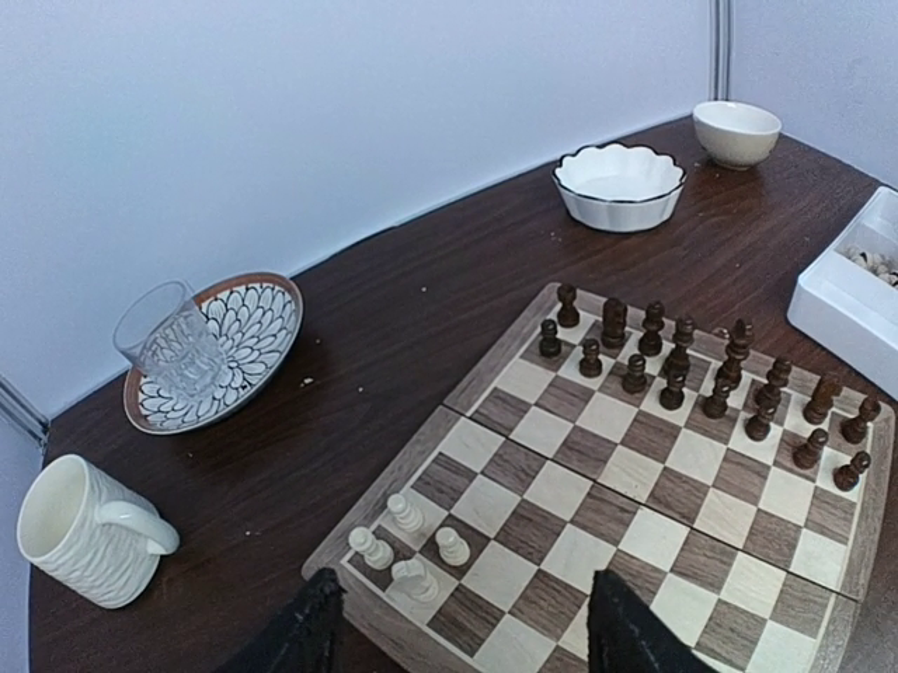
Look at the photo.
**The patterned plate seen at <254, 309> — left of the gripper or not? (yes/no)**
Yes.

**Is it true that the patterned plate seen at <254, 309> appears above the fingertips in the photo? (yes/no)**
Yes.

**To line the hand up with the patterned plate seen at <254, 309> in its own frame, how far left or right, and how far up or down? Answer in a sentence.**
Move 22.3 centimetres left and 6.4 centimetres down.

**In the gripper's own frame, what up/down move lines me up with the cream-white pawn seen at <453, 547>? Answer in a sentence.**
Move the gripper 9.9 centimetres down.

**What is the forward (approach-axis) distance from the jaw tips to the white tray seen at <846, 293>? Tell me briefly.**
26.0 centimetres or so.

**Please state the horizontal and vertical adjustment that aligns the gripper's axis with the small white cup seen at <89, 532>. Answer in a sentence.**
It's 25.4 centimetres left and 12.1 centimetres down.

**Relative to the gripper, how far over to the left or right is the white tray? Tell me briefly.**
34.3 centimetres right, more or less.

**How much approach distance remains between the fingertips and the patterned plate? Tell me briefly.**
Approximately 37.4 centimetres.

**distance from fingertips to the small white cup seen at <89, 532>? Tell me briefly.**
29.8 centimetres in a straight line.

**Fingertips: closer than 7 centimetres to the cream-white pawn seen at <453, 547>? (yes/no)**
No.

